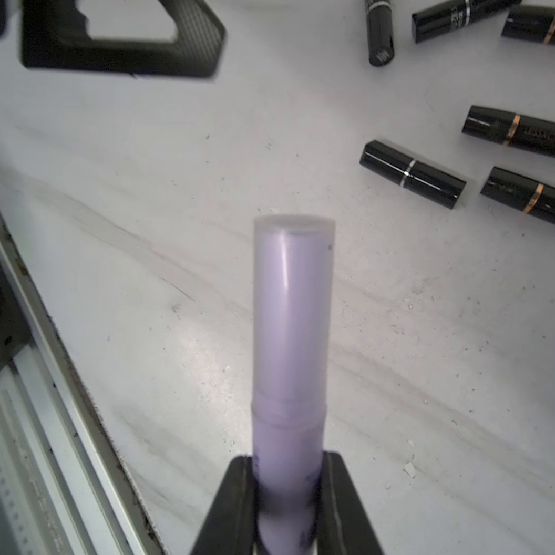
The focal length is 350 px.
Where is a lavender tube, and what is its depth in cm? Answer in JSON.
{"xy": [294, 240], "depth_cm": 6.8}
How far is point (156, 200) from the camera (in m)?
0.333
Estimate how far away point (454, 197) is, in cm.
24.4
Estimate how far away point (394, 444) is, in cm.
24.1
